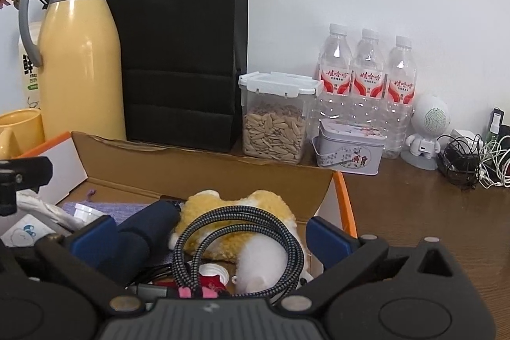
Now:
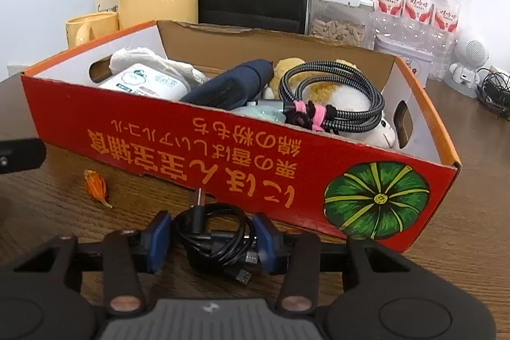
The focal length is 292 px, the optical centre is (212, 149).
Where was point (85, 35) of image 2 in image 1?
[5, 143]
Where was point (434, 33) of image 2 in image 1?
[388, 107]
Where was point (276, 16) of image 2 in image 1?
[207, 110]
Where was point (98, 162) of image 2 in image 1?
hidden
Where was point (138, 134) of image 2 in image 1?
hidden
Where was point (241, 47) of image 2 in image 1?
[157, 167]
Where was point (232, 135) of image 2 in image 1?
out of view
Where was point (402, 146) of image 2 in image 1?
hidden
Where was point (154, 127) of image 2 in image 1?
hidden
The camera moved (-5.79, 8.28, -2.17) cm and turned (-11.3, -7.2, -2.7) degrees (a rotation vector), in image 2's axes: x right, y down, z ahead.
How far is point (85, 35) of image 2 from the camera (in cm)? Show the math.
In image 1: (5, 143)
Lens distortion: too large to triangulate
Estimated depth ~ 39.1 cm
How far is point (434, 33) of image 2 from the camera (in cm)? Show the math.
In image 1: (388, 107)
Lens distortion: too large to triangulate
Estimated depth ~ 40.2 cm
